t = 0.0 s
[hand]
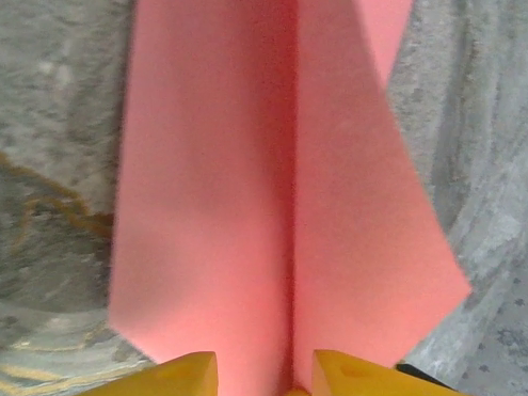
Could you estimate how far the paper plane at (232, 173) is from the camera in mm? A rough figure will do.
108
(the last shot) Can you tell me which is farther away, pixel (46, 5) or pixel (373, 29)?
pixel (373, 29)
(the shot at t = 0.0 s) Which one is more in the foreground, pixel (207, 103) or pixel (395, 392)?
pixel (395, 392)
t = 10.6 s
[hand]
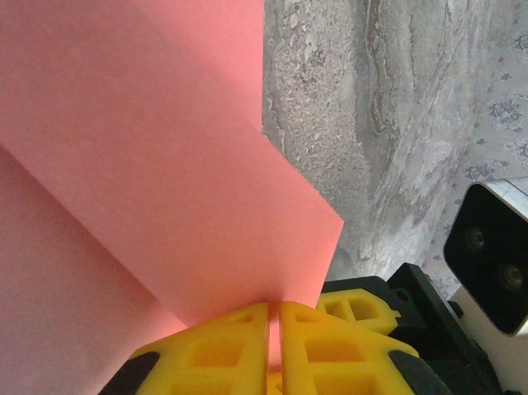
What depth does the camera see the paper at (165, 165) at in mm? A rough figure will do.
72
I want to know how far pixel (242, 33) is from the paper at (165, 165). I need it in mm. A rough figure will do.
40
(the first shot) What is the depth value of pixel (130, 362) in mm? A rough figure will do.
109
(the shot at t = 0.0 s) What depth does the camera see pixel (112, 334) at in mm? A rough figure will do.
101
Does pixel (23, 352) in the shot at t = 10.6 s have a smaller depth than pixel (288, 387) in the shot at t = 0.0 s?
Yes.
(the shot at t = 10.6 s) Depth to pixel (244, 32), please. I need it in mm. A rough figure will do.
84
